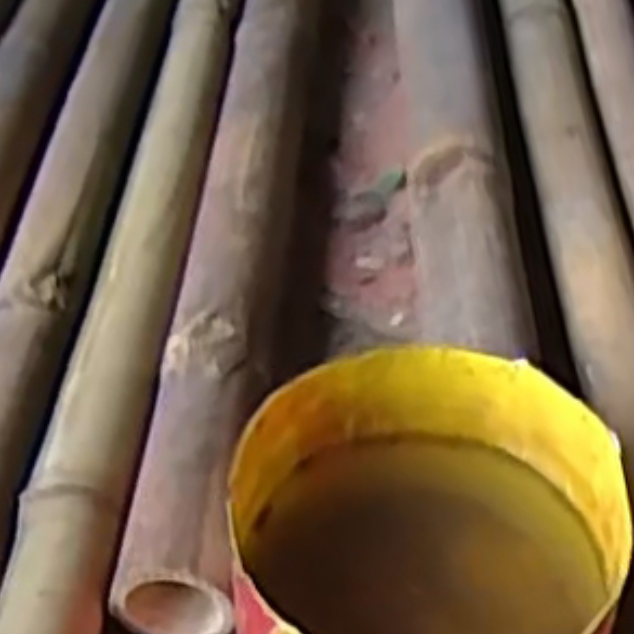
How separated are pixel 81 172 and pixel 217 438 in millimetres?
204

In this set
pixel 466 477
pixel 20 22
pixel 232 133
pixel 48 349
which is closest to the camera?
pixel 466 477

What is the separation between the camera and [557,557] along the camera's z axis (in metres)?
0.55

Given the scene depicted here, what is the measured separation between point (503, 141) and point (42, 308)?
24.9 centimetres

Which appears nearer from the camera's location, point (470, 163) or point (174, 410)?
point (174, 410)

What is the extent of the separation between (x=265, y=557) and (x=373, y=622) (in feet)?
0.16

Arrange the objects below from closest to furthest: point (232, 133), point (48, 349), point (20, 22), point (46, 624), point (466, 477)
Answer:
point (46, 624), point (466, 477), point (48, 349), point (232, 133), point (20, 22)

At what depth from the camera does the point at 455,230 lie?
65.5cm

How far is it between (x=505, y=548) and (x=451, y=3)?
1.150ft

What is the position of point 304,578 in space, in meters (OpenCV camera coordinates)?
(-0.005, 0.104, 0.534)

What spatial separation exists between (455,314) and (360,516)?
106 mm

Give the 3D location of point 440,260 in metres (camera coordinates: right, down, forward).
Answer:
(0.058, -0.026, 0.641)

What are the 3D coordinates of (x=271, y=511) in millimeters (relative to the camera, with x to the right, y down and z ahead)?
(-18, 79, 548)

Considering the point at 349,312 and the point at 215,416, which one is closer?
the point at 215,416

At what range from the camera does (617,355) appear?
609mm

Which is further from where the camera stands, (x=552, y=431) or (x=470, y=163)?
(x=470, y=163)

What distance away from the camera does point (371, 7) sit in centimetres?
88.7

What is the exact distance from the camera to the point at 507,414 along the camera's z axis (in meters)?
0.55

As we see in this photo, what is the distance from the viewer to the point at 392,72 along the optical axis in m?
0.88

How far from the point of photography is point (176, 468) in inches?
22.02

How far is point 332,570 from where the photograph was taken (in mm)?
542

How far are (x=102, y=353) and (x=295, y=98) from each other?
0.24 meters

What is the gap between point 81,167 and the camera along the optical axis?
0.71 meters
